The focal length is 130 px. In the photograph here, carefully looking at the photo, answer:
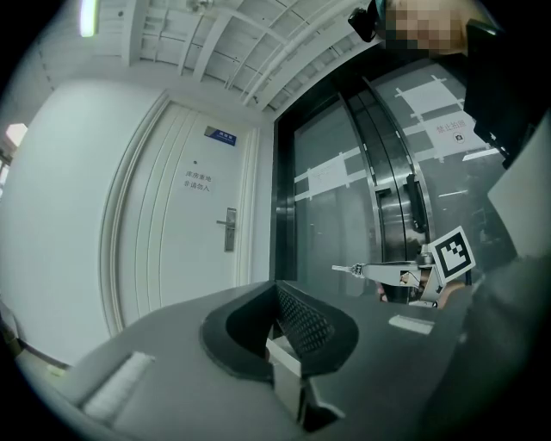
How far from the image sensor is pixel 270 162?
1274mm

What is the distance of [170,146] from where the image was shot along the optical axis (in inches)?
29.20

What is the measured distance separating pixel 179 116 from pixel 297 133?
1.164m

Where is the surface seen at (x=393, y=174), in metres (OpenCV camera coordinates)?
(0.636, -0.234, 0.544)

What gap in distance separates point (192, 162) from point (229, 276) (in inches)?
35.91

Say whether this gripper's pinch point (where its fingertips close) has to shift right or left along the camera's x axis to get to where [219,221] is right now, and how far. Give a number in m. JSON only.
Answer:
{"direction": "left", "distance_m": 0.430}

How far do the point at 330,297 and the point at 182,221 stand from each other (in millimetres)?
964

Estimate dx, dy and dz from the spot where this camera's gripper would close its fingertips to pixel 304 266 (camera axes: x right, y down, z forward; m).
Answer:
(0.205, 0.329, 0.848)

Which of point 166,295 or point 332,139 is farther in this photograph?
point 332,139

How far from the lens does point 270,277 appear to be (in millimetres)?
1031

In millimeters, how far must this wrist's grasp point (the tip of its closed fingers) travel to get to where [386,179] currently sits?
803

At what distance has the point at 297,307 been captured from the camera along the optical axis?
2.91 inches

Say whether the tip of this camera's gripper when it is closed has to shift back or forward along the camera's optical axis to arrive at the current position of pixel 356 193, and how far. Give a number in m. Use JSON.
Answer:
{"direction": "forward", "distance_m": 0.606}

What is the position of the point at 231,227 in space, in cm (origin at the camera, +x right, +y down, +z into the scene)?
(-35.2, 8.0, 96.3)

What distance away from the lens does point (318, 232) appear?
91.4 cm

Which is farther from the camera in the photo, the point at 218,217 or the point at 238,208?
the point at 238,208

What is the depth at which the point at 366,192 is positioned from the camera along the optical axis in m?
0.668

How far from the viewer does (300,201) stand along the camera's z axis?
1.102 meters

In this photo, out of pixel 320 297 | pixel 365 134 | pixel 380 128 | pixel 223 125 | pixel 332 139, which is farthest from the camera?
pixel 223 125

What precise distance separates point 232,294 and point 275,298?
37mm

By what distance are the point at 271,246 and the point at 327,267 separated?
1.600ft

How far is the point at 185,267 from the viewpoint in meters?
0.730

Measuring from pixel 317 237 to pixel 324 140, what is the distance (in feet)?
2.634

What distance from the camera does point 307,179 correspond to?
106.1 centimetres

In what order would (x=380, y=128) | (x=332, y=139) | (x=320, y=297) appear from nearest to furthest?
1. (x=320, y=297)
2. (x=380, y=128)
3. (x=332, y=139)

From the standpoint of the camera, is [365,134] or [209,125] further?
[209,125]

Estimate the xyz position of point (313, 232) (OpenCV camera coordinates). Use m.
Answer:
(0.275, 0.117, 0.942)
